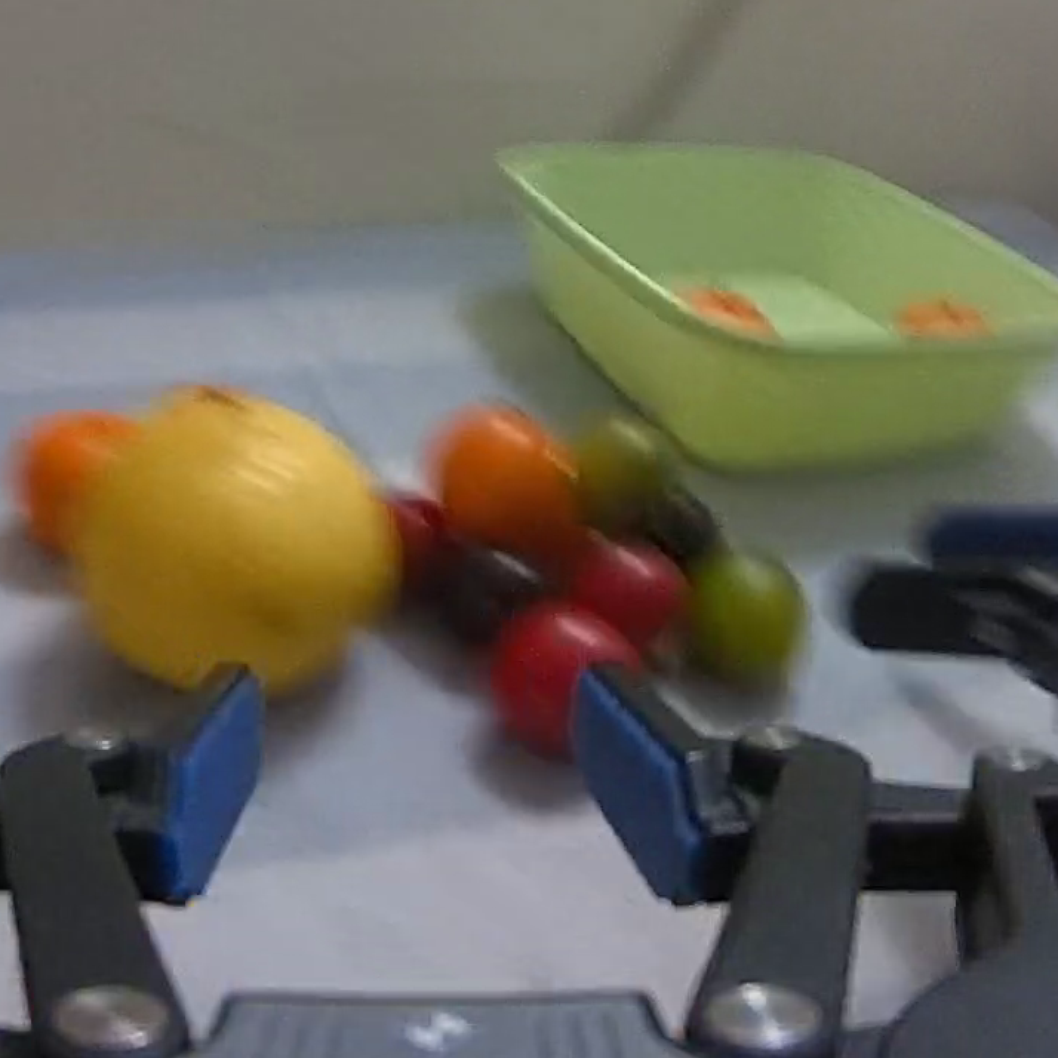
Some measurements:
Of the large yellow lemon and the green tomato at pixel 744,593, the narrower object in reality is the green tomato.
Which way the green tomato at pixel 744,593 moves to reach the red tomato at pixel 546,646, left or right in the image: left.
If the red tomato at pixel 546,646 were picked up and set down at the large yellow lemon, it would have traveled across the image to the left.
